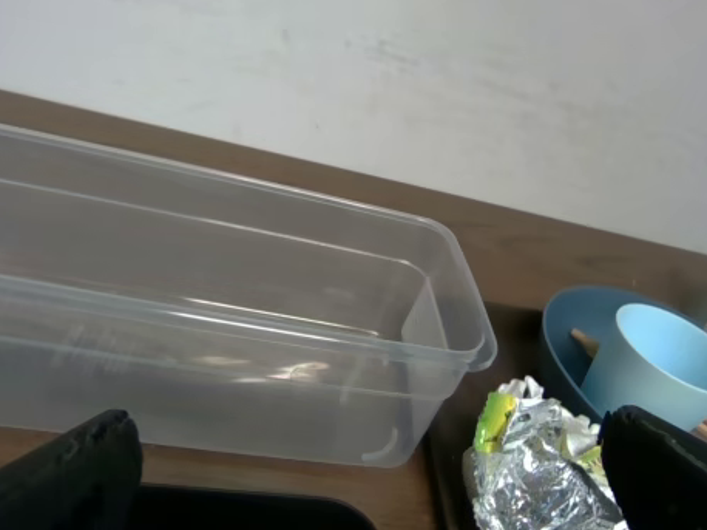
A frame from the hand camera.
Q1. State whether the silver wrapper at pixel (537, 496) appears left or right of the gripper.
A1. right

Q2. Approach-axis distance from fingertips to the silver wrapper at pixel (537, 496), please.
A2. 9.4cm

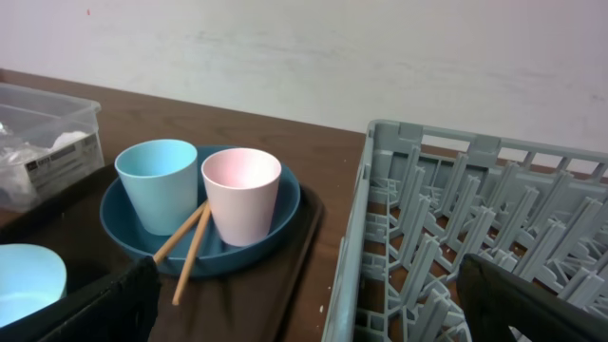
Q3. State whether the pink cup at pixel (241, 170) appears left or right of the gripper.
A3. left

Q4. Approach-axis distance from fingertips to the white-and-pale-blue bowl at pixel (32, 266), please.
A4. 11.2cm

